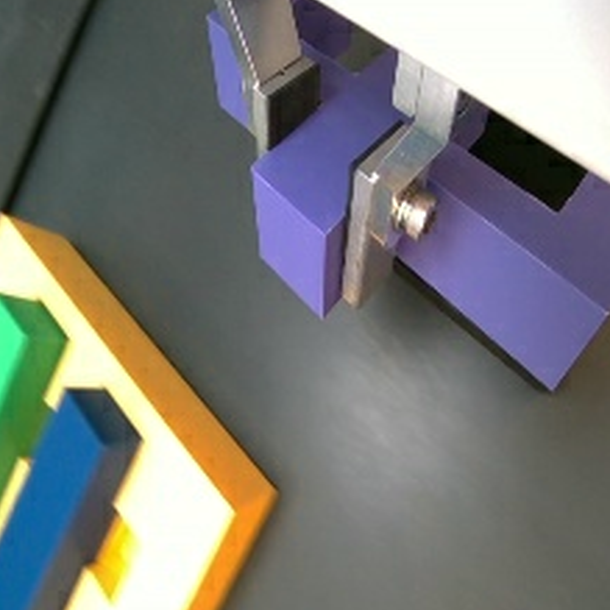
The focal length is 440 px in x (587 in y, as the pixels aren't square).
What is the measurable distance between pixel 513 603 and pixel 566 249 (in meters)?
0.148

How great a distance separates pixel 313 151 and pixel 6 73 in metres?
0.333

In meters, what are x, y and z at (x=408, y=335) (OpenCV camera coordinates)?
(0.057, 0.013, 0.242)

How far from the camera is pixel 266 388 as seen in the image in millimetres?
269

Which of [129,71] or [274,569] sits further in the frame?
[129,71]

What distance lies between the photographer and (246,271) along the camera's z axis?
28.4 centimetres

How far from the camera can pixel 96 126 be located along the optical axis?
35.0cm

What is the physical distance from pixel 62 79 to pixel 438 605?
410mm

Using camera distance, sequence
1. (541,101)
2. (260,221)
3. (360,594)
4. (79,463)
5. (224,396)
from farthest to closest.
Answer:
(224,396) → (360,594) → (79,463) → (260,221) → (541,101)

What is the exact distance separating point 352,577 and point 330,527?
0.023 metres

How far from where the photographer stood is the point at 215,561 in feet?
0.721

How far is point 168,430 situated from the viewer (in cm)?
22.8

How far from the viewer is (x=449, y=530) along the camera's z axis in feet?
0.730

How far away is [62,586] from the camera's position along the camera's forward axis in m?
0.230

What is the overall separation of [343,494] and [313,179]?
153 mm

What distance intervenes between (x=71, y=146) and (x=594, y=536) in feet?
1.332

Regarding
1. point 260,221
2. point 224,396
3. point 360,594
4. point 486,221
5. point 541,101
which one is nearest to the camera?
point 541,101

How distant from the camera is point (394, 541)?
23.2 cm

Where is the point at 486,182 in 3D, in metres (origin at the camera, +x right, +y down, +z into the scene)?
(0.057, -0.029, 0.140)

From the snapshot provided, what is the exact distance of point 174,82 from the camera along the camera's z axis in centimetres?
32.4

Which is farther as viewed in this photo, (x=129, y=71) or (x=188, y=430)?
(x=129, y=71)

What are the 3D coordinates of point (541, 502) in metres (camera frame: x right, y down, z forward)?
(0.114, 0.072, 0.209)

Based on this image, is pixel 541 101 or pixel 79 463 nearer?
pixel 541 101
